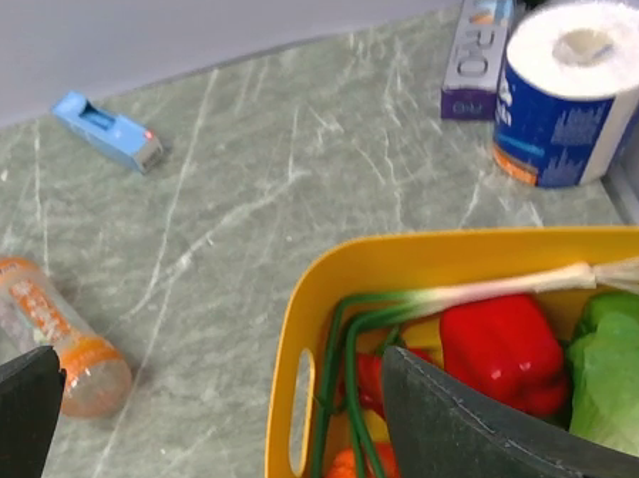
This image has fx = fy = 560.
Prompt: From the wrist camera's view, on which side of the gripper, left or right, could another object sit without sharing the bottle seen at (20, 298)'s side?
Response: right

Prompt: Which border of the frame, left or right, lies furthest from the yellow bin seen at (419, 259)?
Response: left

